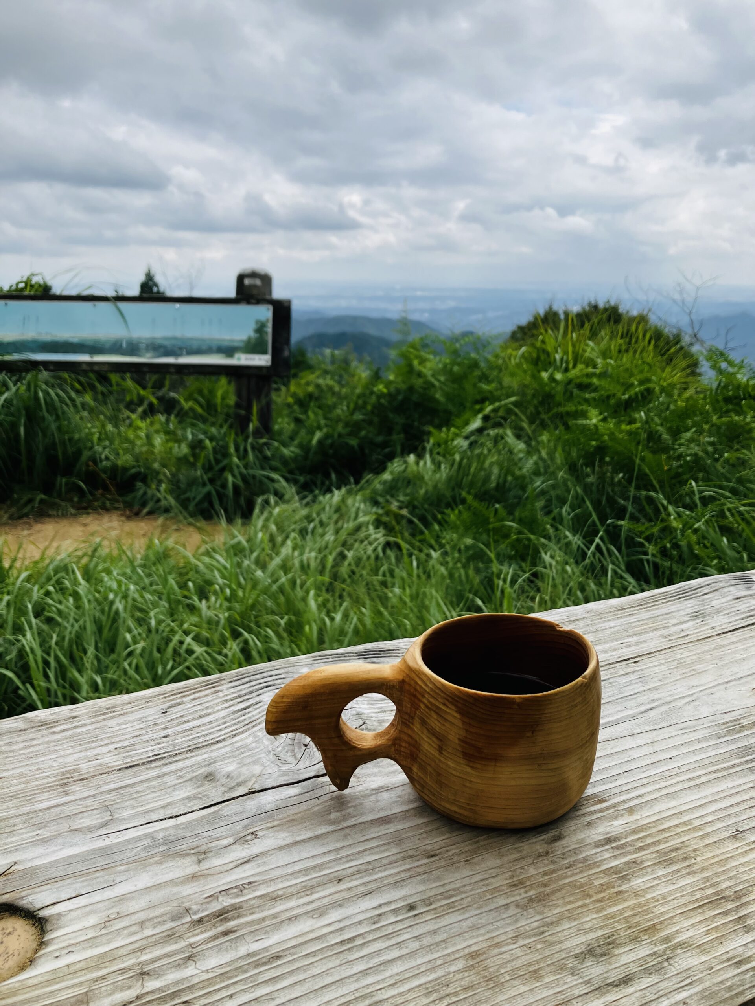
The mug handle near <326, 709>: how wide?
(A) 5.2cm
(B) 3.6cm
A
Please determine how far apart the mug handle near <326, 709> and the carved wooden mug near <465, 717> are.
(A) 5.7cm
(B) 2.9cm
A
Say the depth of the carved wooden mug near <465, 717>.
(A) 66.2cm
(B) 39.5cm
B
